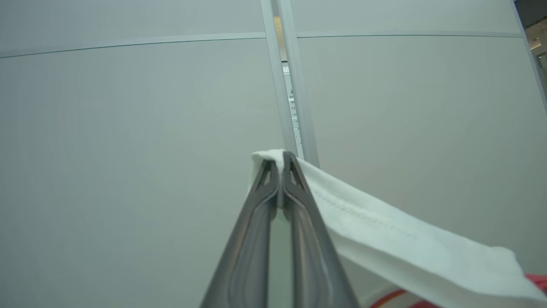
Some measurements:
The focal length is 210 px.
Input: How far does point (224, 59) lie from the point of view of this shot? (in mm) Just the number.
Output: 539
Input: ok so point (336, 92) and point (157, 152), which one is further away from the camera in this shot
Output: point (336, 92)
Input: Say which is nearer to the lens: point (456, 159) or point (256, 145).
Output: point (256, 145)
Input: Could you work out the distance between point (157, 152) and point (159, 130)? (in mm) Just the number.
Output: 52
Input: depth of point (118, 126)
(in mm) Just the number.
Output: 481
